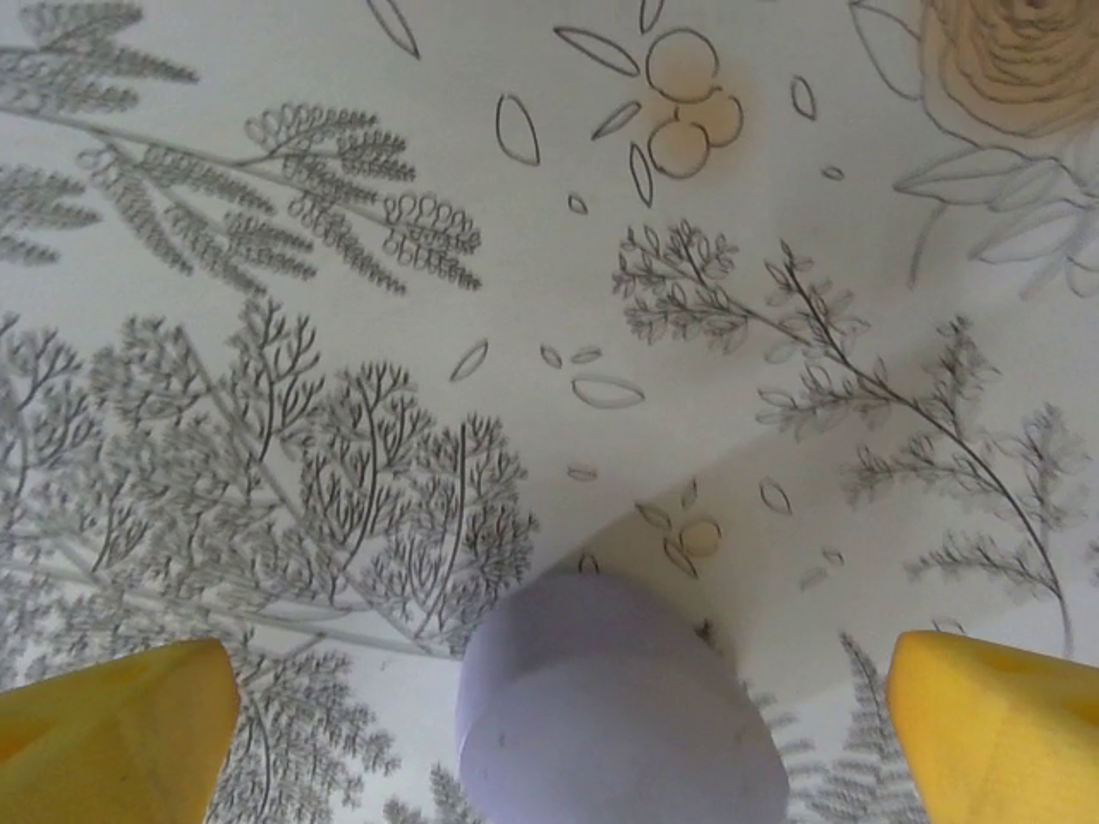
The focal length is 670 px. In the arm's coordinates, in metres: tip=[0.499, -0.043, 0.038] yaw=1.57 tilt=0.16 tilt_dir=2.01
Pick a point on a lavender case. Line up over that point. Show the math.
Lavender case: pixel (610, 704)
Spot straight below the gripper: (563, 666)
Gap right in the picture ≈ 0.006 m
Gap up in the picture ≈ -0.004 m
Picture right, in the arm's axes = (cos(yaw), sin(yaw)) = (cos(1.57), sin(1.57)) = (0.001, 1.000)
Picture up, in the arm's axes = (-sin(yaw), cos(yaw)) = (-1.000, 0.001)
Move = gap right × picture right + gap up × picture up = 0.006 × (0.001, 1.000) + (-0.004) × (-1.000, 0.001) = (0.004, 0.006) m
New position = tip + move = (0.499, -0.043) + (0.004, 0.006) = (0.503, -0.037) m
Length of the move = √(0.004² + 0.006²) = 0.007 m
Lined up already (within 0.02 m)? 0.007 < 0.02, so yes
